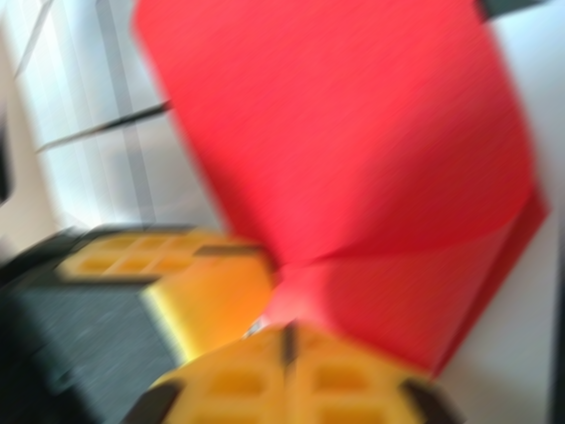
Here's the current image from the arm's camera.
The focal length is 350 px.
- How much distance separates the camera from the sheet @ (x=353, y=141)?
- Around 8.2 cm
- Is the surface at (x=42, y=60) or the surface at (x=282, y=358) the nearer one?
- The surface at (x=282, y=358)
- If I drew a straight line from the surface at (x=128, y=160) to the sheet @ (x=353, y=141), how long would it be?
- Around 17.0 cm
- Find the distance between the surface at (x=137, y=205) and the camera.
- Around 21.9 cm
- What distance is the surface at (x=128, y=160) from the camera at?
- Around 21.1 cm
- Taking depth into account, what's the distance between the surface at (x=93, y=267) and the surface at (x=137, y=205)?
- Around 11.5 cm
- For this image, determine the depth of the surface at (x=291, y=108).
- Around 9.4 cm
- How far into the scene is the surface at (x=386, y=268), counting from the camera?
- Around 8.3 cm
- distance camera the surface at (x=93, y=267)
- Around 11.1 cm
